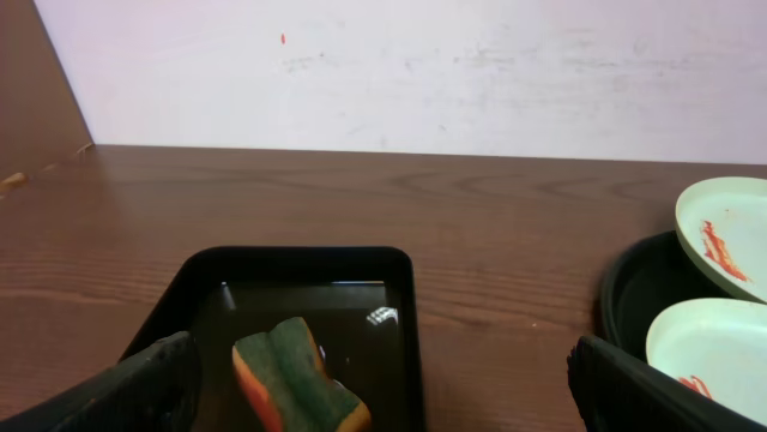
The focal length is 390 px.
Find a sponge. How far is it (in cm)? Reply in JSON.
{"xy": [302, 402], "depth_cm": 22.6}
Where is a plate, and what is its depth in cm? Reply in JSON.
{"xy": [707, 335], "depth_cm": 29.4}
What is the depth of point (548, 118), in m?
0.56
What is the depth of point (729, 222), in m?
0.38
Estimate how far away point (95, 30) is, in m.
0.53
